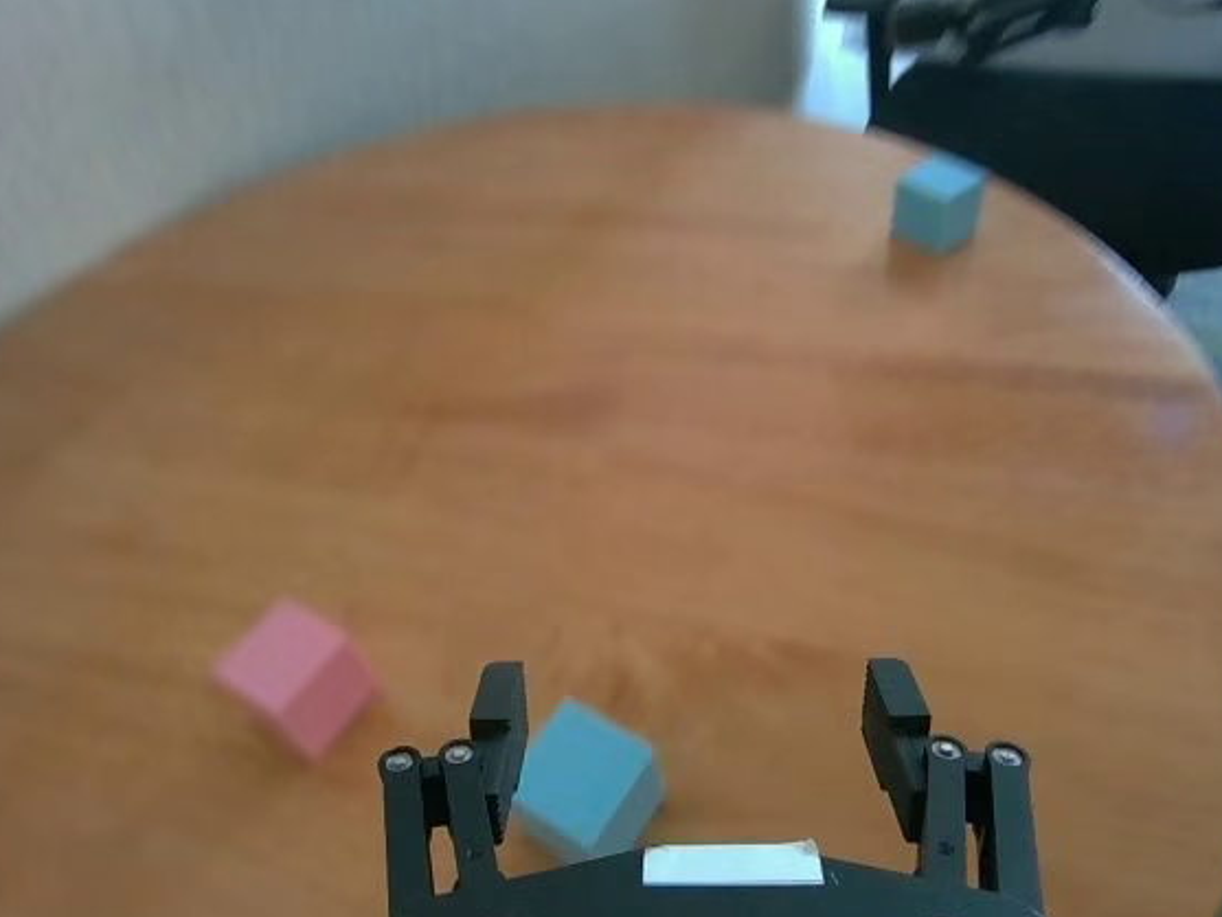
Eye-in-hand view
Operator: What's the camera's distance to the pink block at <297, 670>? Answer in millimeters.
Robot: 255
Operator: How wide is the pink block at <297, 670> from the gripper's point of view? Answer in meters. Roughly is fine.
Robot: 0.04
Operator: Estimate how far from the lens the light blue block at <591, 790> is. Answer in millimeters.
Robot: 222
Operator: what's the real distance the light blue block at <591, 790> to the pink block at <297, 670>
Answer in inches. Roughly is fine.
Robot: 4
